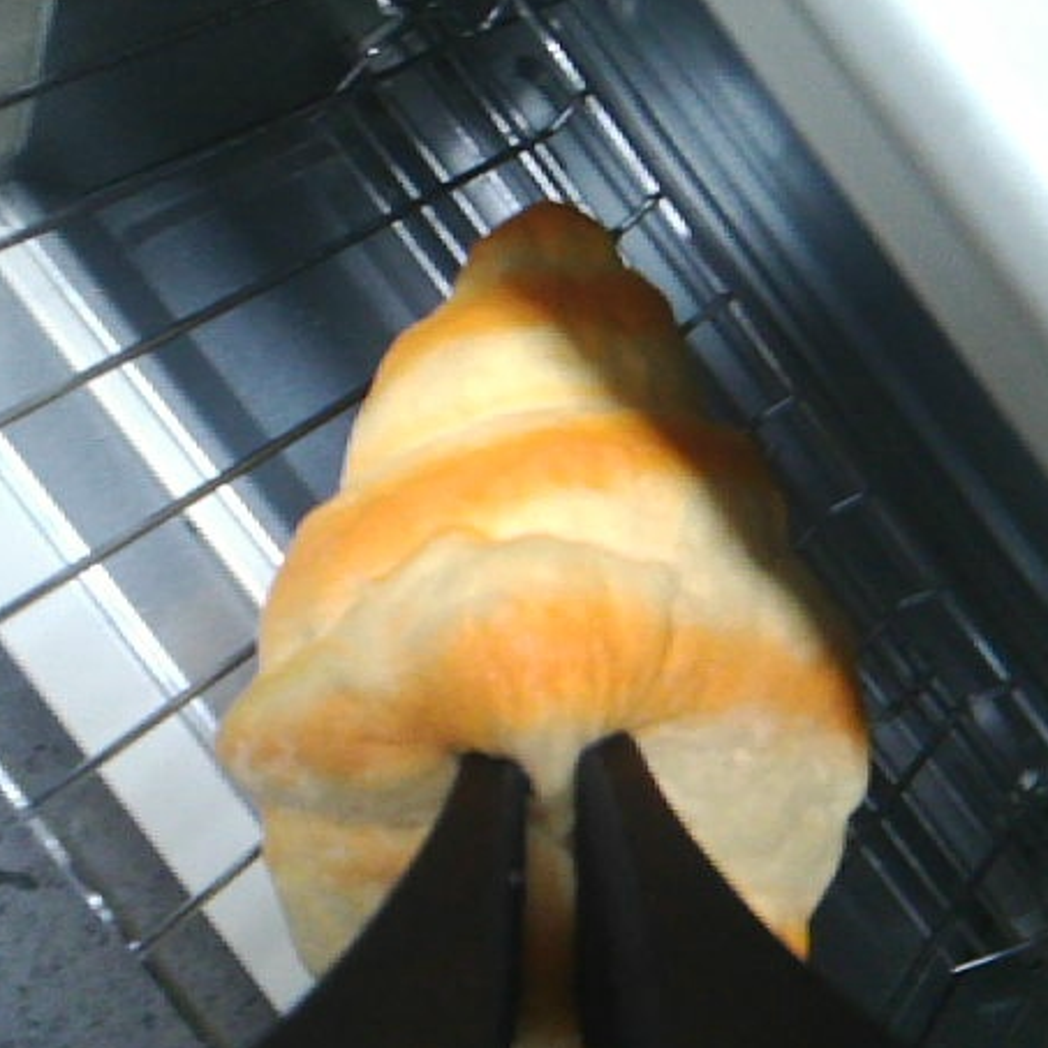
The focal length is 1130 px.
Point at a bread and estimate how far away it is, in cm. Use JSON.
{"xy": [544, 565], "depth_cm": 11.8}
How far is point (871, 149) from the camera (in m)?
0.086
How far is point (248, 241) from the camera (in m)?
0.237
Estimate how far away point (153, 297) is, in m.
0.218
